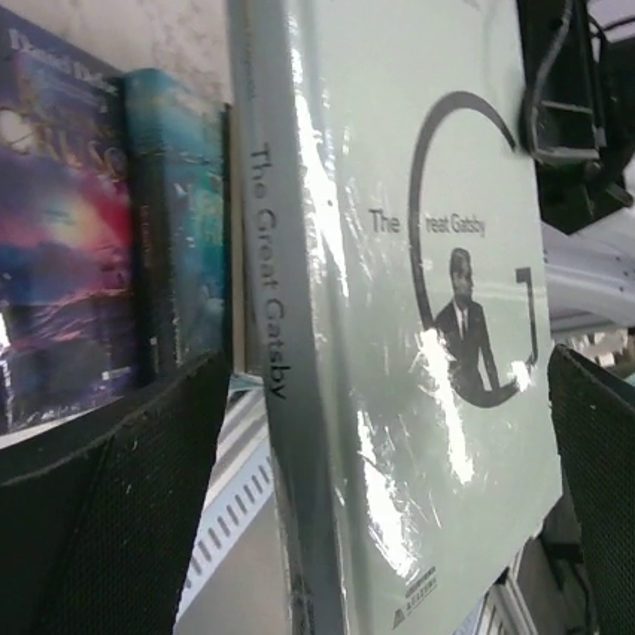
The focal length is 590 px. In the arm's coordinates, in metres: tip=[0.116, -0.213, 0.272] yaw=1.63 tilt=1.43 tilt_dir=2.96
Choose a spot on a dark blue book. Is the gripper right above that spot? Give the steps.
Dark blue book: at (29, 112)
Going straight down, the gripper lands at: (383, 352)
Offset right in the picture ≈ -0.014 m
Offset up in the picture ≈ 0.159 m
Picture right, in the arm's axes = (cos(yaw), sin(yaw)) = (cos(1.63), sin(1.63)) = (-0.059, 0.998)
Picture up, in the arm's axes = (-sin(yaw), cos(yaw)) = (-0.998, -0.059)
Move = offset right × picture right + offset up × picture up = -0.014 × (-0.059, 0.998) + 0.159 × (-0.998, -0.059) = (-0.158, -0.023) m
Goal = tip + move = (0.116, -0.213) + (-0.158, -0.023) = (-0.042, -0.236) m
Length of the move = √((-0.158)² + (-0.023)²) = 0.160 m
Lined up (within 0.02 m)? 0.160 ≥ 0.02, so no
